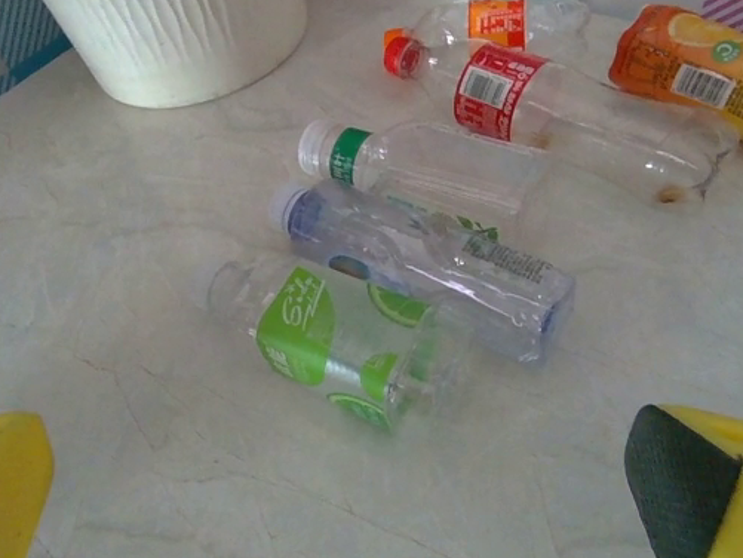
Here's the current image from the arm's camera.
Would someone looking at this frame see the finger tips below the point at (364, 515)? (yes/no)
no

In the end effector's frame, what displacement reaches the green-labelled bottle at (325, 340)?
left: 0.4 centimeters, then down: 9.9 centimeters, then forward: 15.3 centimeters

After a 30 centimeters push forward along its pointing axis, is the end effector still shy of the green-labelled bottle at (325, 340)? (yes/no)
no

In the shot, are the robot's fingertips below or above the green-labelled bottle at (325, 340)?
below

